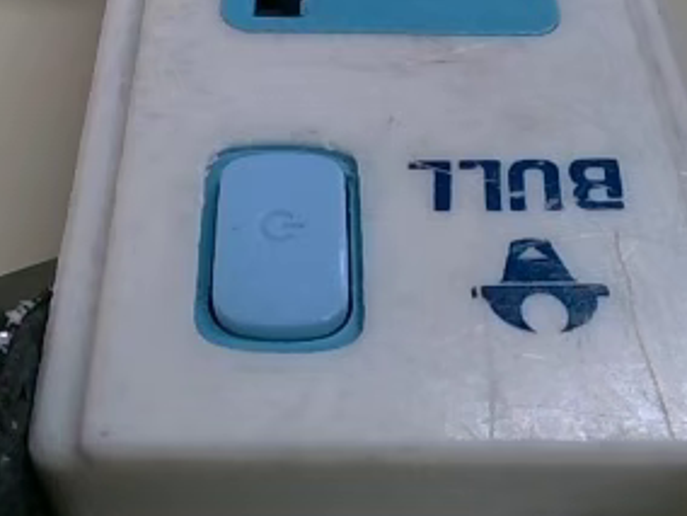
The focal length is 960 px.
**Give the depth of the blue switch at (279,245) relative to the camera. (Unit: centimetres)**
7.7 centimetres.

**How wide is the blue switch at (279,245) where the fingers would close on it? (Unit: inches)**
0.5 inches.

